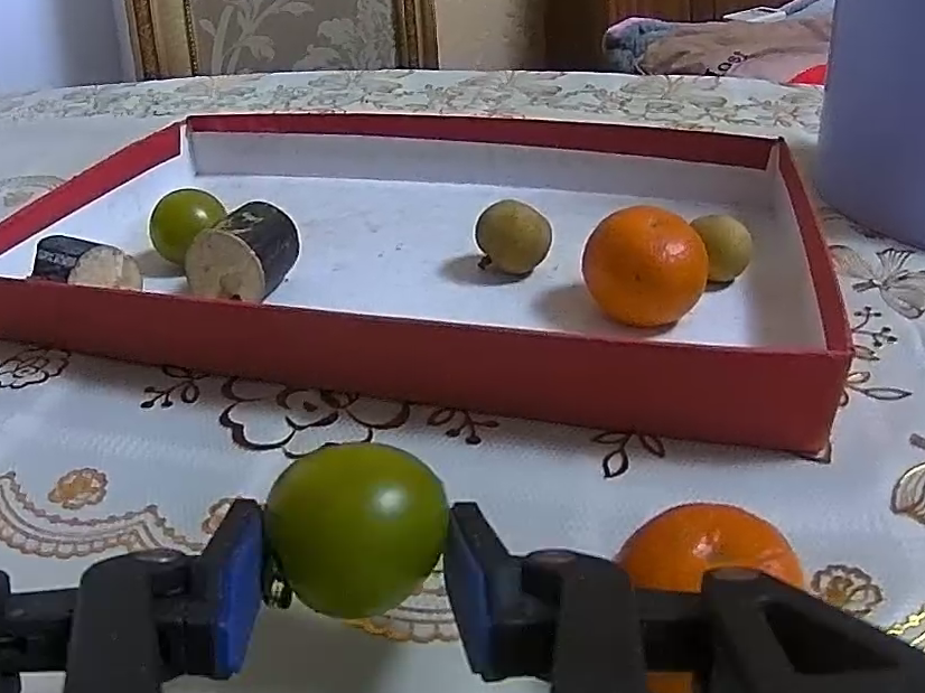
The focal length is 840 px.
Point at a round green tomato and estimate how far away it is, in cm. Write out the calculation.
Location: (357, 531)
Edges: (355, 443), (355, 623)
Size in pixels = 623 − 443 = 180 px
True size ≈ 3.1 cm
Depth = focal length × true size / size in pixels = 840 × 3.1 / 180 = 14.5 cm
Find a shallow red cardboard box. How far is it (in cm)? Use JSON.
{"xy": [379, 350], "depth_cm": 25.1}
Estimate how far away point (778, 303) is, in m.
0.286
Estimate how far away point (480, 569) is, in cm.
10.9
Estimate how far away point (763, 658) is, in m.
0.067
